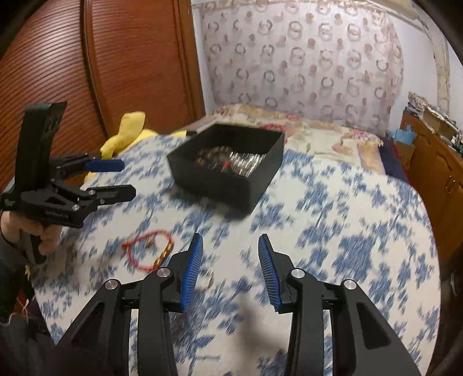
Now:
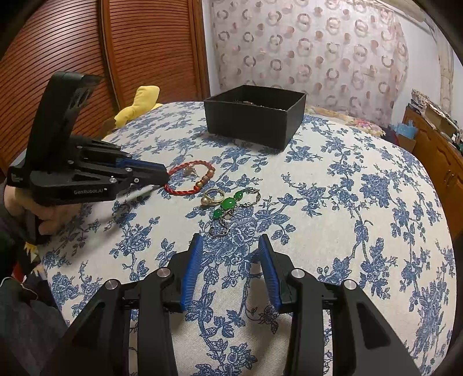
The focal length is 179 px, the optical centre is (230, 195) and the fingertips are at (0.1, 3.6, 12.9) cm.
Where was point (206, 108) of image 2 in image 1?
[171, 165]
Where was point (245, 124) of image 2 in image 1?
[208, 185]
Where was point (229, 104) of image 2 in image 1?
[190, 165]
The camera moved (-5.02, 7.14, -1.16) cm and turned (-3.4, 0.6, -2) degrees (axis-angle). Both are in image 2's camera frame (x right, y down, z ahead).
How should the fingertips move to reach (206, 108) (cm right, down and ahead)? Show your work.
Match in image 1: (171, 165)
Lens distortion: too large to triangulate
Estimated depth ≈ 24.6 cm
Right of the camera ≈ -3.6 cm
Down from the camera ≈ -13.1 cm
Offset = (right, down, depth) − fingertips = (-3.6, -13.1, 24.6) − (0.1, 3.6, 12.9) = (-3.7, -16.7, 11.7) cm
Between the fingers? no
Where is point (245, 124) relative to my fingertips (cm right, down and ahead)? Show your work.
Match in image 1: (208, 185)
Lens distortion: too large to triangulate
Estimated depth ≈ 23.1 cm
Right of the camera ≈ 2.1 cm
Down from the camera ≈ -9.7 cm
Offset = (right, down, depth) − fingertips = (2.1, -9.7, 23.1) − (0.1, 3.6, 12.9) = (2.0, -13.3, 10.2) cm
Between the fingers? no
